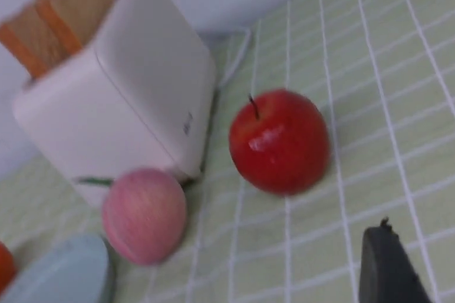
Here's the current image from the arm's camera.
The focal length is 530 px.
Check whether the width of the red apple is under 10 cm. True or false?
true
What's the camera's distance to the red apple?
roughly 40.2 cm
